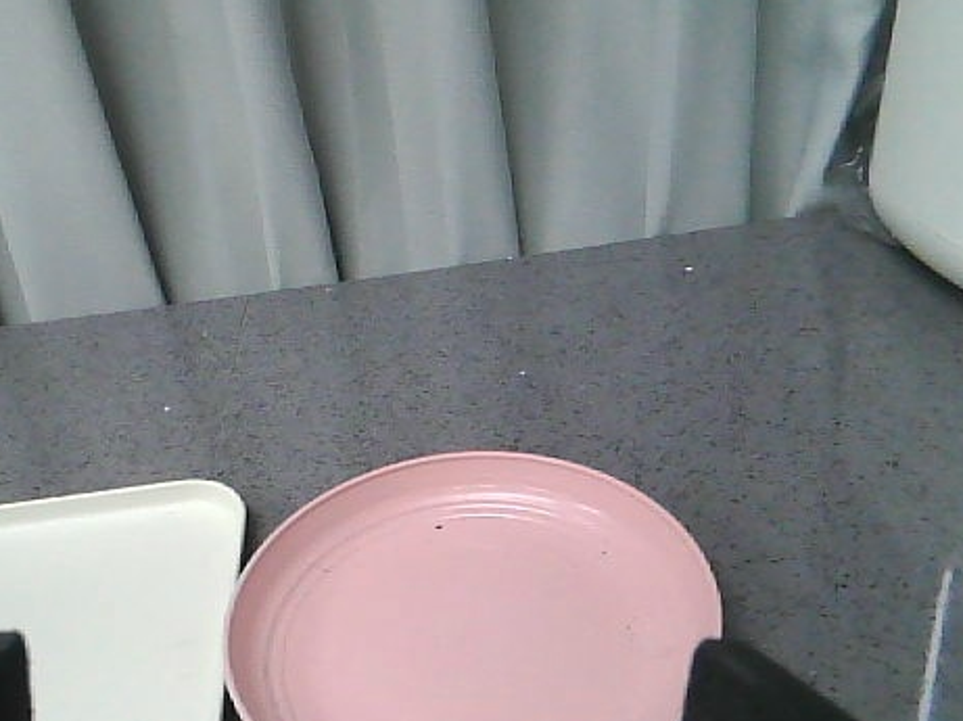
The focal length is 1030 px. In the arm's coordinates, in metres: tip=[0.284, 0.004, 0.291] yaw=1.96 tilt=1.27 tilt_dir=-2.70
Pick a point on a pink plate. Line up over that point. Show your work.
Pink plate: pixel (464, 632)
Going straight down, the gripper lands: below the picture
Offset right in the picture ~ 0.005 m
Offset up in the picture ~ 0.218 m
Picture right, in the arm's axes = (cos(yaw), sin(yaw)) = (cos(1.96), sin(1.96)) = (-0.379, 0.925)
Picture up, in the arm's axes = (-sin(yaw), cos(yaw)) = (-0.925, -0.379)
Move = offset right * picture right + offset up * picture up = 0.005 * (-0.379, 0.925) + 0.218 * (-0.925, -0.379) = (-0.204, -0.078) m
New position = tip + move = (0.284, 0.004) + (-0.204, -0.078) = (0.080, -0.074) m
Distance to move = sqrt((-0.204)**2 + (-0.078)**2) = 0.218 m
Lined up before the move (within 0.02 m)? 0.218 >= 0.02, so no
